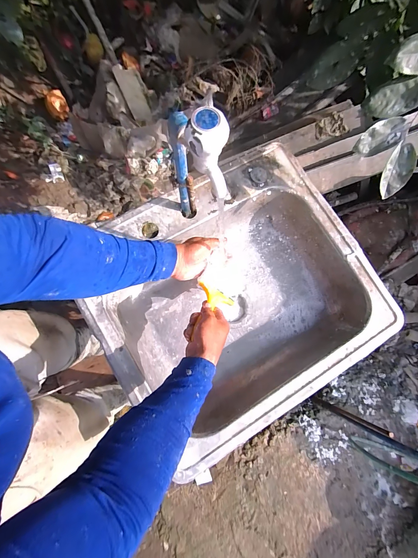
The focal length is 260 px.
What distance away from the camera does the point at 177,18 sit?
7.058ft

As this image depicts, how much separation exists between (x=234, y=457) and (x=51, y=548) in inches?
49.95

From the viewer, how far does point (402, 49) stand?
417 mm

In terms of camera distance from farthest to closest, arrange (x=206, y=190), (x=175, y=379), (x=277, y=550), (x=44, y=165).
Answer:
(x=44, y=165), (x=277, y=550), (x=206, y=190), (x=175, y=379)

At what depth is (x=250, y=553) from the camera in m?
1.145

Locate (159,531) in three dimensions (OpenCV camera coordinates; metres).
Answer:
(-0.236, 1.195, 1.160)

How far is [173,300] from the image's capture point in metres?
0.702

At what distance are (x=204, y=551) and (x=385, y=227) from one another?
2069 mm

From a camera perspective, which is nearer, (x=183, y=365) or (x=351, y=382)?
(x=183, y=365)

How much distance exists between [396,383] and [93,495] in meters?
1.643

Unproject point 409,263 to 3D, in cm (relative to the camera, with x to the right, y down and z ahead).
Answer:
(119.9, -8.4, 159.3)

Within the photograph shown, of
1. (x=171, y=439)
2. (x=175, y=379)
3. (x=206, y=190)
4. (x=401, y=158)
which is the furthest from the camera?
(x=206, y=190)

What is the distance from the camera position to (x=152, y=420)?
1.176ft

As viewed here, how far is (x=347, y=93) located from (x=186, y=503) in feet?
8.423

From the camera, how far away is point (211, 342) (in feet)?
1.521

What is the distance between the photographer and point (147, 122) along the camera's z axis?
1.827 m

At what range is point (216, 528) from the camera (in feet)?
3.900

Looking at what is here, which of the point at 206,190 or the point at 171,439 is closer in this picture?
the point at 171,439

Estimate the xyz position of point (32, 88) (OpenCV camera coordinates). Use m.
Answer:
(-1.178, -1.256, 1.825)

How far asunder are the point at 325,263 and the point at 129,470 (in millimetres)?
628

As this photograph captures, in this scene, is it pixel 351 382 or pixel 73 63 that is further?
pixel 73 63

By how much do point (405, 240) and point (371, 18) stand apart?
1.382m

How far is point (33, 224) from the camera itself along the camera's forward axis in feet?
1.120
